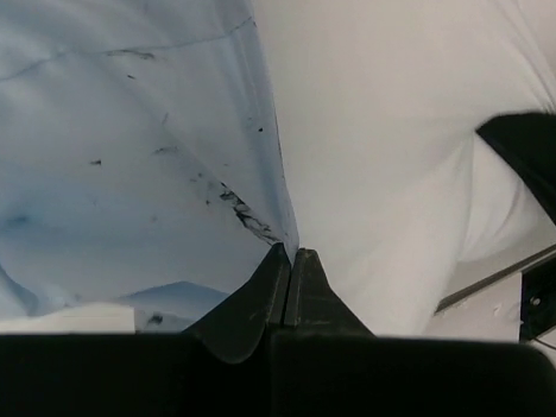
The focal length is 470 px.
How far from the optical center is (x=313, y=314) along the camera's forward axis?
0.090 meters

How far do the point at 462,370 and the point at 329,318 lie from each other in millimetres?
56

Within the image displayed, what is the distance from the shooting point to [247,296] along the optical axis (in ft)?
0.330

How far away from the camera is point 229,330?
8.2 centimetres

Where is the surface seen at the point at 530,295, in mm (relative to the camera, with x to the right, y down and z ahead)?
(324, 111, 576)

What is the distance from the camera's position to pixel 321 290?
10.3cm

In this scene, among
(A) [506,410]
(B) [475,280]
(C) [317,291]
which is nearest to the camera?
(A) [506,410]

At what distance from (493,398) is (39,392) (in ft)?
0.100

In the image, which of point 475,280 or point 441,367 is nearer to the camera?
point 441,367

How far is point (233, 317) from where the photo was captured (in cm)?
8.9

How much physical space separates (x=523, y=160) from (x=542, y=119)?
22 millimetres

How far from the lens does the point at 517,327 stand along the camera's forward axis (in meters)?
0.590

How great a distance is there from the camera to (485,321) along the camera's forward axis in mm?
558

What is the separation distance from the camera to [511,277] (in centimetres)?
55.3

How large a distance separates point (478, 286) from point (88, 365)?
57.0cm

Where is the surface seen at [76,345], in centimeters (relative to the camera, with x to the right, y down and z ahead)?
(-1.4, 1.0, 3.5)

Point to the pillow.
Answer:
(405, 94)

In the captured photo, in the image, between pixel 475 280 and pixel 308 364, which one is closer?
pixel 308 364
